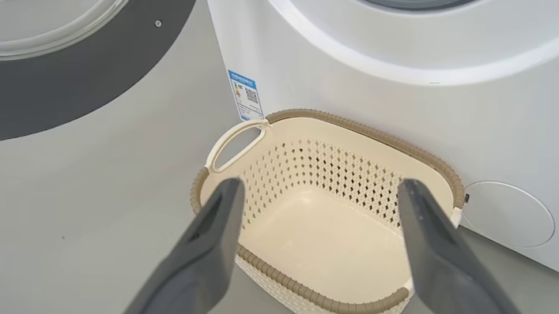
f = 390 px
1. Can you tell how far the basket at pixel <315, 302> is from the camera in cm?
34.0
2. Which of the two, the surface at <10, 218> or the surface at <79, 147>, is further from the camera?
surface at <79, 147>
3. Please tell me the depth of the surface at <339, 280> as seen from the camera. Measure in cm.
48.3
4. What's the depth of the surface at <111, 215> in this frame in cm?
61.6
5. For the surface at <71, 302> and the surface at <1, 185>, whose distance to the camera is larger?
surface at <1, 185>
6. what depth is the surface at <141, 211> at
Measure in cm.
61.4
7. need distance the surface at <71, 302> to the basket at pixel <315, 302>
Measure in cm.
35.2
